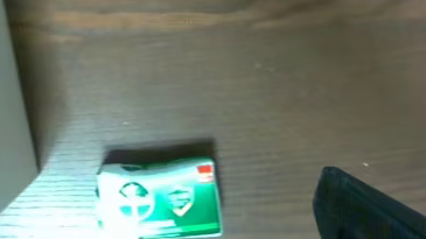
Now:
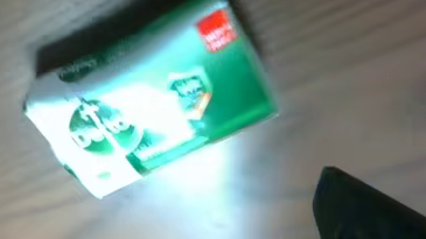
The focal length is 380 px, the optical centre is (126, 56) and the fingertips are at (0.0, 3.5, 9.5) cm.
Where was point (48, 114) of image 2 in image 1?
[109, 180]
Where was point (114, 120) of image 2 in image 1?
[141, 198]
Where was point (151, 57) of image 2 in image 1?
[170, 173]
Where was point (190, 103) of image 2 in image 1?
[180, 205]
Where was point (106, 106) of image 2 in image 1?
[140, 189]
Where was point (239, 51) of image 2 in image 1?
[212, 188]
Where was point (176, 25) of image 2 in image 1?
[188, 163]
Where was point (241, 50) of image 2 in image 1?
[212, 188]
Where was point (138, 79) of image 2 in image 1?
[161, 181]
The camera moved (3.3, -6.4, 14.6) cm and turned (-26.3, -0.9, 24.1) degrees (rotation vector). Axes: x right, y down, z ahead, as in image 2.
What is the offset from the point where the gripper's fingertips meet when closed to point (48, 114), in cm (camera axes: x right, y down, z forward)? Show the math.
Match in image 1: (109, 180)
Lens distortion: small
Without the rotation = (109, 180) rotated by (26.3, 0.9, -24.1) degrees = (130, 1)
Disparity in y = 1 - 114 = -113 px
Pixels from centre = 1 - 56 = -55 px
Depth = (focal length * move down - pixels from centre * move ahead) / disparity = (380 * (-6.4) - (-55) * 14.6) / (-113) = (-2432 - (-803)) / (-113) = -1629 / (-113) = 14.4 cm
Right of the camera = (x - centre x) * depth / focal length = (48 - 126) * 14.4 / 380 = -3.0 cm
Down from the camera = (y - centre y) * depth / focal length = (114 - 56) * 14.4 / 380 = 2.2 cm
Offset = (right, down, depth) - fingertips = (-3.0, 2.2, 14.4) - (0.0, 3.5, 9.5) = (-3.0, -1.3, 4.9) cm
Between the fingers? no
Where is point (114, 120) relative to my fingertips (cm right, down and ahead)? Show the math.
Match in image 1: (141, 198)
Lens distortion: small
Without the rotation = (141, 198) rotated by (26.3, 0.9, -24.1) degrees = (164, 4)
Disparity in y = 4 - 120 = -116 px
Pixels from centre = 4 - 56 = -52 px
Depth = (focal length * move down - pixels from centre * move ahead) / disparity = (380 * (-6.4) - (-52) * 14.6) / (-116) = (-2432 - (-759.2)) / (-116) = -1672.8 / (-116) = 14.4 cm
Right of the camera = (x - centre x) * depth / focal length = (114 - 126) * 14.4 / 380 = -0.5 cm
Down from the camera = (y - centre y) * depth / focal length = (120 - 56) * 14.4 / 380 = 2.4 cm
Offset = (right, down, depth) - fingertips = (-0.5, 2.4, 14.4) - (0.0, 3.5, 9.5) = (-0.5, -1.1, 4.9) cm
Between the fingers? no
